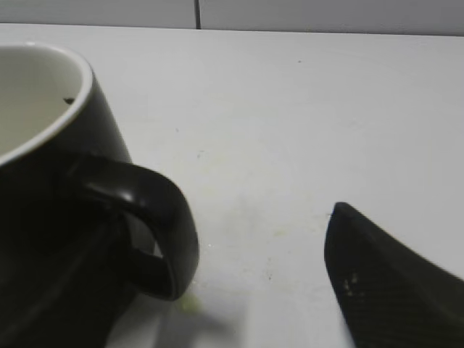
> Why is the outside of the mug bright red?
The outside of the mug isn't red; it is black.
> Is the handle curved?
Yes, the handle is curved.
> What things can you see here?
A black mug, a white surface and a dark gripper finger.
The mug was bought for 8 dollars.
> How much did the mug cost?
The mug cost 8 dollars.
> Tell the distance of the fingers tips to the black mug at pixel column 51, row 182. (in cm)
5.8 centimetres.
